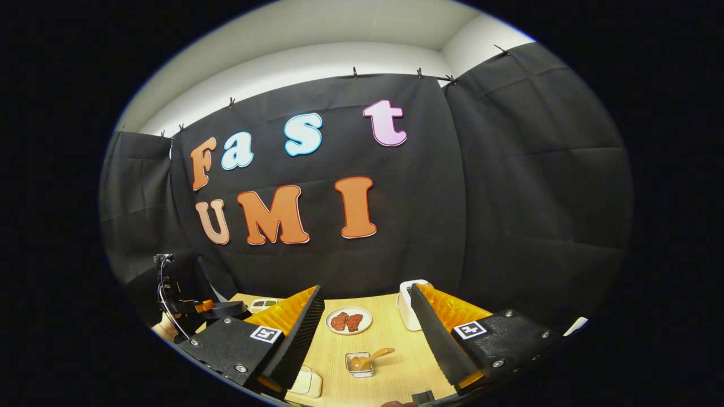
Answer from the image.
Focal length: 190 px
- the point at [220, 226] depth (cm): 77.1
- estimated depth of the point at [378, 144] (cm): 75.8
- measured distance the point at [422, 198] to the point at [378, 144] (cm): 34.1
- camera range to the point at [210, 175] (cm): 72.9
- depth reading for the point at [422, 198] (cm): 79.2
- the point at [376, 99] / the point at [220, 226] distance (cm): 111.8
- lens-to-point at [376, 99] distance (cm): 72.8
